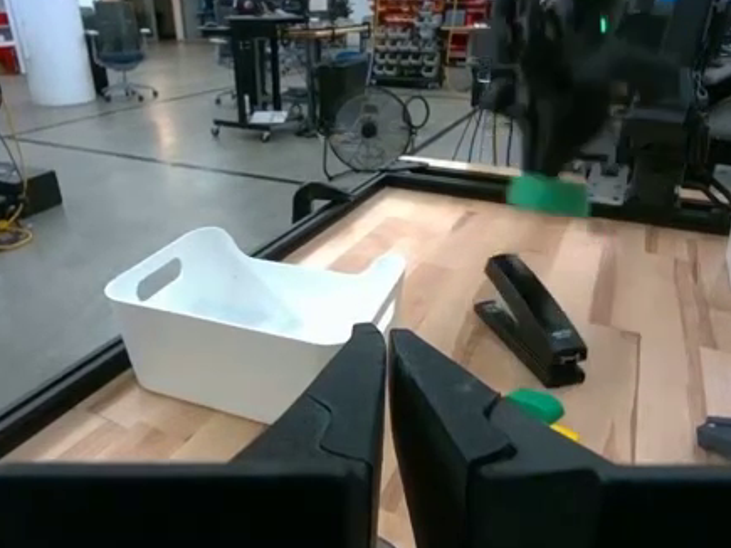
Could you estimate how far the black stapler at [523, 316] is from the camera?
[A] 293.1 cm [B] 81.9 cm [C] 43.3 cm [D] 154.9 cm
C
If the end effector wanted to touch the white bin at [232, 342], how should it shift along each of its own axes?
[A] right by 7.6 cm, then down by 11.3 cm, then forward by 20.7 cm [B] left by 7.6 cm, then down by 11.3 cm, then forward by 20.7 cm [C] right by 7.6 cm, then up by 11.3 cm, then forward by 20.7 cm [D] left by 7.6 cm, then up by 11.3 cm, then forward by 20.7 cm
B
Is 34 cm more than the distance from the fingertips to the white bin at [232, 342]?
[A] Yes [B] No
A
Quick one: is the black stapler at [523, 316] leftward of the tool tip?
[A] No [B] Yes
A
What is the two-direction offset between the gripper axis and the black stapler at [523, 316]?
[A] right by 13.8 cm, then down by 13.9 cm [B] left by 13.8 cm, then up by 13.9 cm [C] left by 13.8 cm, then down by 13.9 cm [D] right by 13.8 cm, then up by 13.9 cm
A
